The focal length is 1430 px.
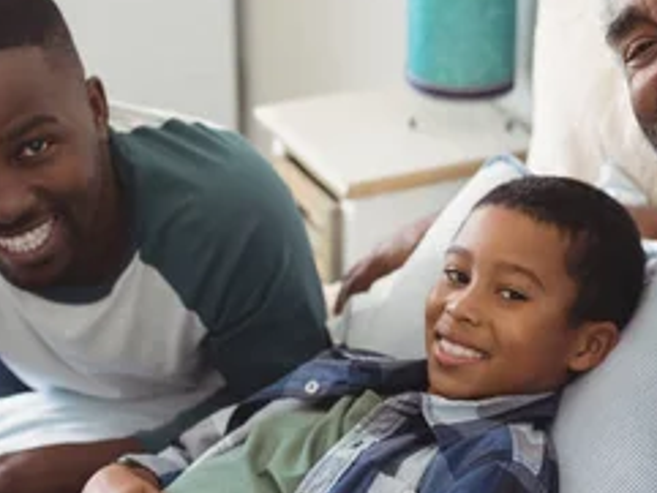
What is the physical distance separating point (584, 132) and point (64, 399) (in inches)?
29.2

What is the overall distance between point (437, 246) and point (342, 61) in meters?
1.49

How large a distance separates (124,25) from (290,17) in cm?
39

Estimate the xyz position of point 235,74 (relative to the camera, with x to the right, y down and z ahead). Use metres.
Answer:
(-0.23, -0.43, 3.59)

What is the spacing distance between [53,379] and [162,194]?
351 mm

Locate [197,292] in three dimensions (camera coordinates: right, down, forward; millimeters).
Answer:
(-146, 52, 1622)

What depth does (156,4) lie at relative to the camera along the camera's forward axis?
3.39 m

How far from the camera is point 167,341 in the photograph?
66.5 inches

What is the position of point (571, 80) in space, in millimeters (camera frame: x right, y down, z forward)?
(315, -216, 1842)

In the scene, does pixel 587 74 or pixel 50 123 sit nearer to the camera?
pixel 50 123

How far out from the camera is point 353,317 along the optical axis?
5.70ft

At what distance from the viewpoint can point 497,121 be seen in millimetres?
2485

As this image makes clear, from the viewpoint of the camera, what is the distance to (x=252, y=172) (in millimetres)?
1647

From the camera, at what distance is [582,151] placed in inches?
71.6

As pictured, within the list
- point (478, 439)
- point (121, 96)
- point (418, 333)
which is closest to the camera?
point (478, 439)

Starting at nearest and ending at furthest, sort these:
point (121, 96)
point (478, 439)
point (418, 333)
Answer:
point (478, 439) → point (418, 333) → point (121, 96)

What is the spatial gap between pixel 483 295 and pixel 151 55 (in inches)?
85.7

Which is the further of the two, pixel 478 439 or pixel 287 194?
pixel 287 194

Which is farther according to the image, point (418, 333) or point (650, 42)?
point (418, 333)

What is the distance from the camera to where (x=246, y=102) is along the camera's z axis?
12.0 ft

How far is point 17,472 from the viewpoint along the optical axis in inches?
61.0

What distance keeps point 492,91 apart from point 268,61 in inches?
47.4

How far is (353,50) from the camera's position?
120 inches
